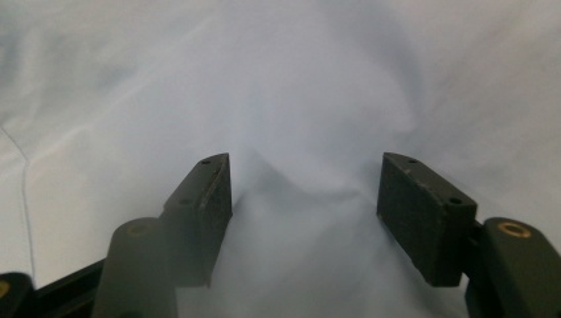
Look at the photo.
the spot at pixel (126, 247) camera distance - 0.059 m
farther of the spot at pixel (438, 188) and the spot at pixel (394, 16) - the spot at pixel (394, 16)
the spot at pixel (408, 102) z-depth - 0.121 m
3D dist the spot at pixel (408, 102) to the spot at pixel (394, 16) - 0.048 m
